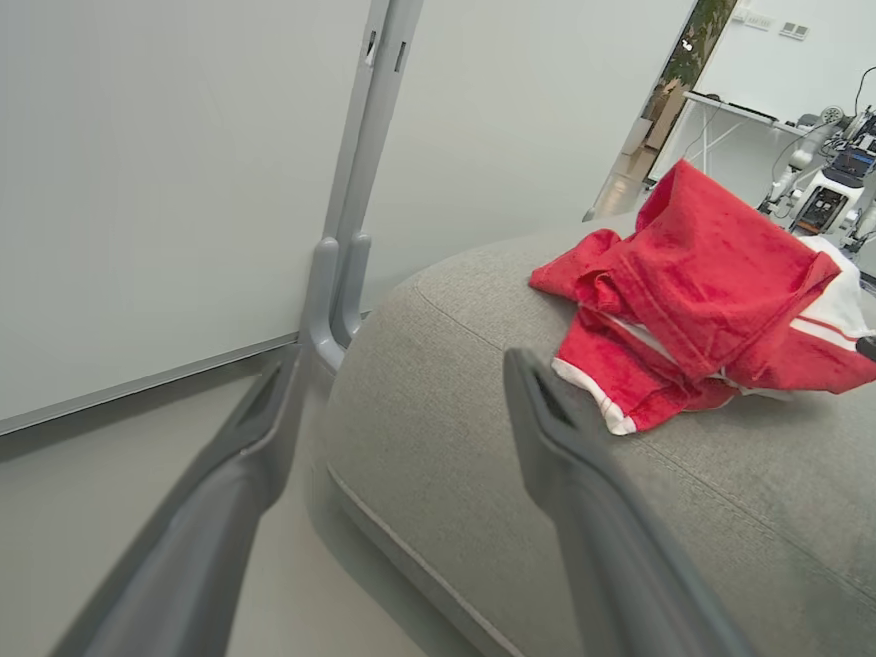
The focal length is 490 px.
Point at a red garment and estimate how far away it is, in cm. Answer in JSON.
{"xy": [694, 290], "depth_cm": 32.4}
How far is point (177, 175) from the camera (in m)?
0.48
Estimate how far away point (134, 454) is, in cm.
57.9
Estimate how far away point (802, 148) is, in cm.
193.0
